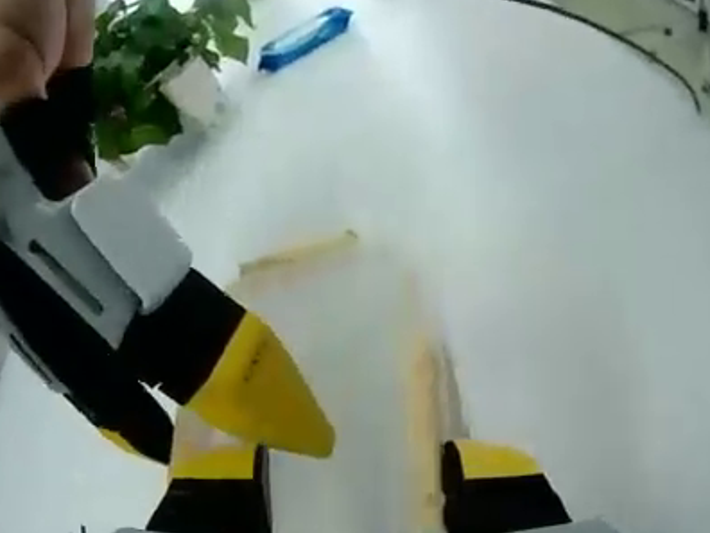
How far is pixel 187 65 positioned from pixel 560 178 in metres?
0.49

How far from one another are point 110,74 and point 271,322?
40.5 cm

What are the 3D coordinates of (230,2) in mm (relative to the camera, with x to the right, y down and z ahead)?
(-205, -437, 494)

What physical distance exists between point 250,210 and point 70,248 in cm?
28.8

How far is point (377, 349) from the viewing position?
20.8 centimetres

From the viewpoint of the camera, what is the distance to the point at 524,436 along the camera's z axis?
0.482ft

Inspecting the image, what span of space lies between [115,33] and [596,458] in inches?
25.47

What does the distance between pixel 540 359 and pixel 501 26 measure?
0.38 m

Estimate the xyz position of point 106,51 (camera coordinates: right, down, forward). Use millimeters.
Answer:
(-332, -289, 368)

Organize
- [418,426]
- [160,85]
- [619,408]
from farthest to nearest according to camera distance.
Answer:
[160,85], [418,426], [619,408]

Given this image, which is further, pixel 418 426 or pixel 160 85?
pixel 160 85

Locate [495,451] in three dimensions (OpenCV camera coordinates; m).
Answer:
(0.039, 0.051, 0.091)

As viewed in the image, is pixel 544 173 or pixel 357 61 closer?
pixel 544 173

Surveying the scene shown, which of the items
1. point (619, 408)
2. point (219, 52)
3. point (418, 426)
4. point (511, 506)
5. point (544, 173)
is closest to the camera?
point (511, 506)

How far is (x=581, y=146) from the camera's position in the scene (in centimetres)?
21.8

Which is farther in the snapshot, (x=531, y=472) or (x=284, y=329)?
(x=284, y=329)

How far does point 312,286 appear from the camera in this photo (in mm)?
255

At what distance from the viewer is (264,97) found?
51.3 centimetres

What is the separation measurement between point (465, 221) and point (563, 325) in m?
0.09

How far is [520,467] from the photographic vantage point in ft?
0.27

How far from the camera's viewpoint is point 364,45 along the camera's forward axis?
0.47 m

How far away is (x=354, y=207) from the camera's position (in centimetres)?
28.2

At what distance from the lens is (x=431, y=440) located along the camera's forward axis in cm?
16.6
